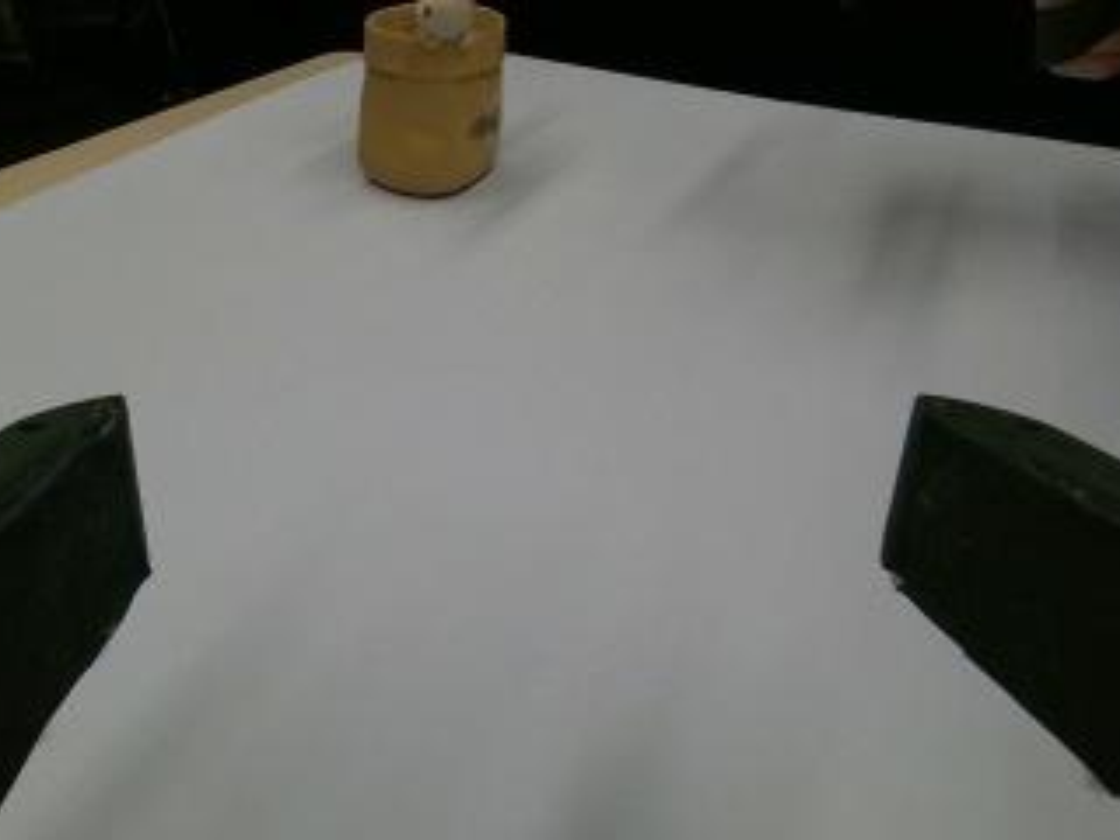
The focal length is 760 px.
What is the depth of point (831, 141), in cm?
48.1
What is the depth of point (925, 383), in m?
0.287
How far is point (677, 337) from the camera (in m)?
0.307
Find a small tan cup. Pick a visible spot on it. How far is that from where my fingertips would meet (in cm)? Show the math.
Where the fingertips would meet: at (527, 470), depth ≈ 11.4 cm
Small tan cup: at (432, 89), depth ≈ 36.9 cm
Forward = object depth − fingertip depth = 36.9 − 11.4 = 25.5 cm
Right of the fingertips ≈ -2.4 cm
Down from the fingertips ≈ -16.9 cm
Distance = √(forward² + right² + down²) = √(25.5² + (-2.4)² + (-16.9)²) = 30.7 cm
